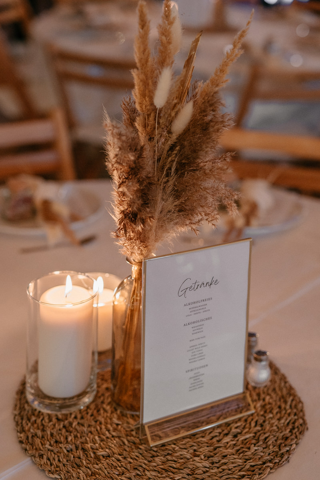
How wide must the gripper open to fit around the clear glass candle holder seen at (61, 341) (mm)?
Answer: roughly 90 mm
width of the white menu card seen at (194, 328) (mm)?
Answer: 133 mm
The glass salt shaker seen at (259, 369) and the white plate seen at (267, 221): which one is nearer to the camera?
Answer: The glass salt shaker sits closer.
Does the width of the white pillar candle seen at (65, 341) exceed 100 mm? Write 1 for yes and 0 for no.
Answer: 0
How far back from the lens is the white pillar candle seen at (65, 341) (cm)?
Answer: Roughly 92.8 cm.
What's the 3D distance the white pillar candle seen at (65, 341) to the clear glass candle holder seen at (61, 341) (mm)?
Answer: About 4 mm.
